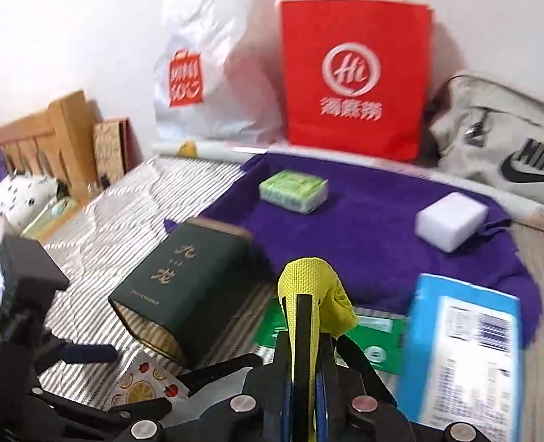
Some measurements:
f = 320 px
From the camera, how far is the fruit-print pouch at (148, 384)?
219 millimetres.
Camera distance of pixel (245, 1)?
433 millimetres.
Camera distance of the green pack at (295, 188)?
394 millimetres.
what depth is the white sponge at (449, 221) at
300 millimetres.
